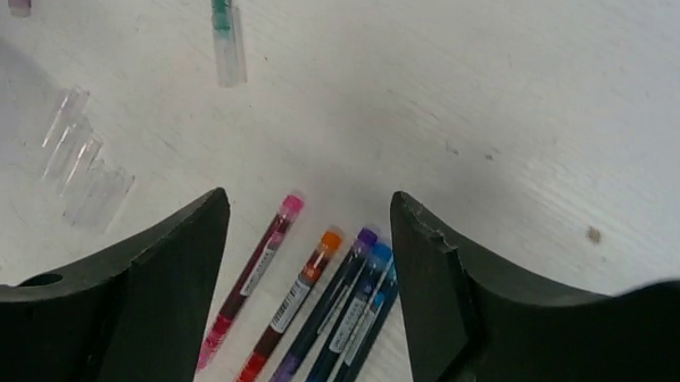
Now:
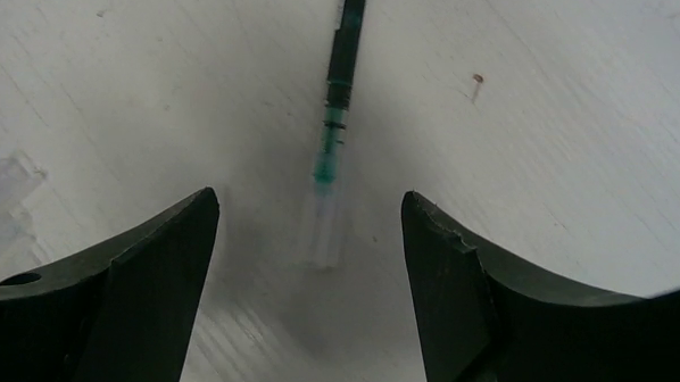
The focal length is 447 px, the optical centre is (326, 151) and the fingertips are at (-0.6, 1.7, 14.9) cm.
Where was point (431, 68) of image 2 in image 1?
out of view
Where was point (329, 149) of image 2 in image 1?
[221, 10]
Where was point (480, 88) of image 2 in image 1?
out of view
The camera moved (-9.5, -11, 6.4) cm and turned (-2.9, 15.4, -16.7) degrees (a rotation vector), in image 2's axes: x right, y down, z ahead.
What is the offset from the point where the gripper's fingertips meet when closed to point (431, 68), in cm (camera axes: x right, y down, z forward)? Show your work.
Match in image 1: out of view, so can't triangulate
Depth ≈ 16.0 cm
Right of the camera = (x - centre x) × depth / focal length = (431 - 326) × 16.0 / 447 = 3.8 cm
Down from the camera = (y - centre y) × depth / focal length = (68 - 151) × 16.0 / 447 = -3.0 cm
From the fingertips = (right, down, depth) - fingertips = (3.8, -3.0, 16.0) - (-0.6, 1.7, 14.9) = (4.4, -4.7, 1.1) cm
Between the fingers? no
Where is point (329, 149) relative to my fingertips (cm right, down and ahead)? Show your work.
Match in image 1: (221, 10)
Lens distortion: small
With the camera's turn undone = (221, 10) rotated by (2.9, -15.4, 16.7) degrees = (137, -76)
Disparity in y = -76 - 149 = -225 px
Pixels from centre = -76 - 151 = -227 px
Depth = (focal length × move down - pixels from centre × move ahead) / disparity = (447 × (-11) - (-227) × 6.4) / (-225) = (-4917 - (-1452.8)) / (-225) = -3464.2 / (-225) = 15.4 cm
Right of the camera = (x - centre x) × depth / focal length = (329 - 326) × 15.4 / 447 = 0.1 cm
Down from the camera = (y - centre y) × depth / focal length = (149 - 151) × 15.4 / 447 = -0.1 cm
From the fingertips = (right, down, depth) - fingertips = (0.1, -0.1, 15.4) - (-0.6, 1.7, 14.9) = (0.7, -1.8, 0.5) cm
Between the fingers? no
